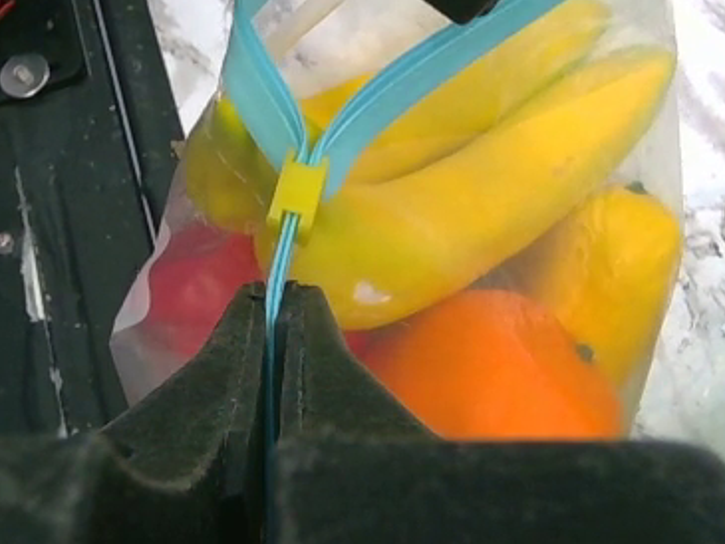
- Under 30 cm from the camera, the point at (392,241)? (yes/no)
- yes
